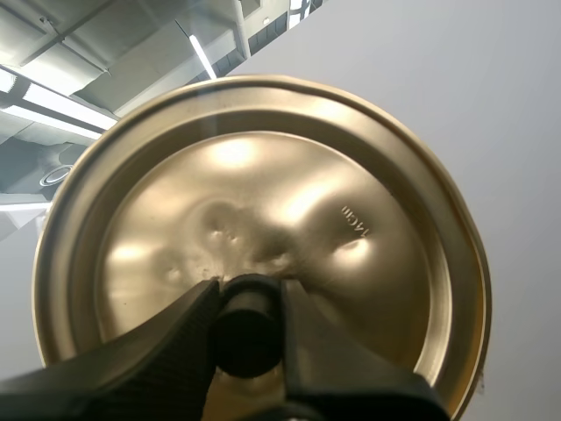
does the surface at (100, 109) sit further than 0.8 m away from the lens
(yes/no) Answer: Yes.
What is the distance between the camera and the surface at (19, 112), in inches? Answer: 52.1 in.
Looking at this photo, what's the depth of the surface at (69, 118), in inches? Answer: 58.7 in.
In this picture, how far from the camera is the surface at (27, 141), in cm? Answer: 182.7 cm.
